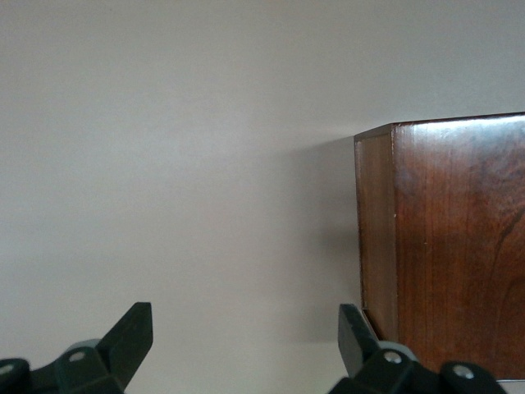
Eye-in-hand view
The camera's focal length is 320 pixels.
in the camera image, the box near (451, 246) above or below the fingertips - above
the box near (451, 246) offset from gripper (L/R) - right 24.3 cm
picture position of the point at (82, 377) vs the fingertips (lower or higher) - lower
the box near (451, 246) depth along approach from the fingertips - 23.1 cm
